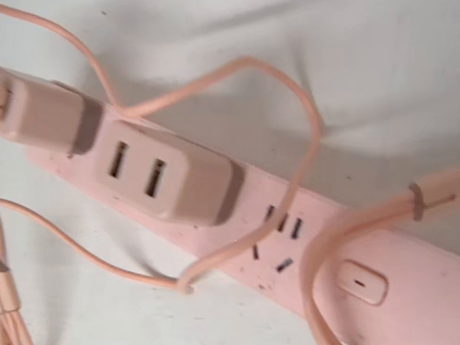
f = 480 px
Q1. Which is nearer to bumping into the top border of the picture: the pink power strip or the plug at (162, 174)?
A1. The plug.

Q2. If the pink power strip were pushed sideways toward the image's nearest edge, would it go right or left?
A2. Right.

Q3. If the pink power strip and the plug swapped places, which one would move leftward in the picture, the plug or the pink power strip?
A3. The pink power strip.

Q4. If each object's y is its pixel distance from the top edge of the image, which is nearer zero, the plug or the pink power strip?
A4. The plug.

